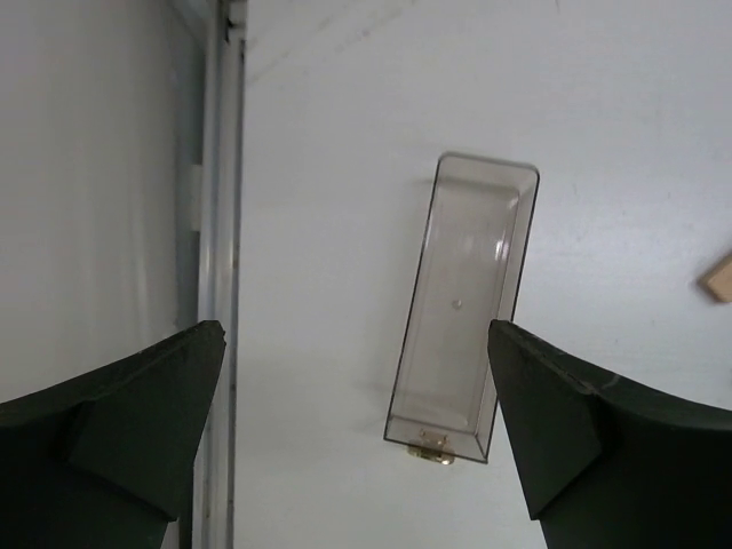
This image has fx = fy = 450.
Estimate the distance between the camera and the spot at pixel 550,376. The spot at pixel 550,376 is at a depth of 9.5 centimeters.
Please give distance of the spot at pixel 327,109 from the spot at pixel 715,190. A string stretched from the spot at pixel 327,109 to the spot at pixel 715,190 would measure 35.2 centimeters.
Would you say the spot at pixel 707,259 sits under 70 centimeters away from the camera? Yes.
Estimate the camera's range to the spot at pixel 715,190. The camera sees the spot at pixel 715,190 at a depth of 38.2 centimeters.
